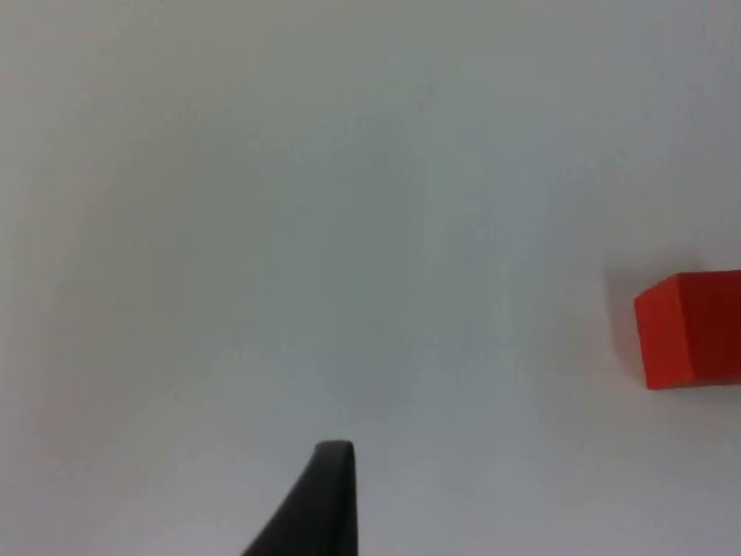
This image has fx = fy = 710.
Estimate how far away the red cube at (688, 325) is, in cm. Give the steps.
True span ≈ 5.1 cm
Endpoints: (686, 272), (692, 385)
Span in the image = √((692 − 686)² + (385 − 272)²) = 113 px
Depth = focal length × true span ÷ span in the image = 710 × 5.1 ÷ 113 = 32.0 cm
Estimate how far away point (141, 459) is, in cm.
34.3
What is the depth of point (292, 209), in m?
0.380
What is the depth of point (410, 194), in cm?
38.5
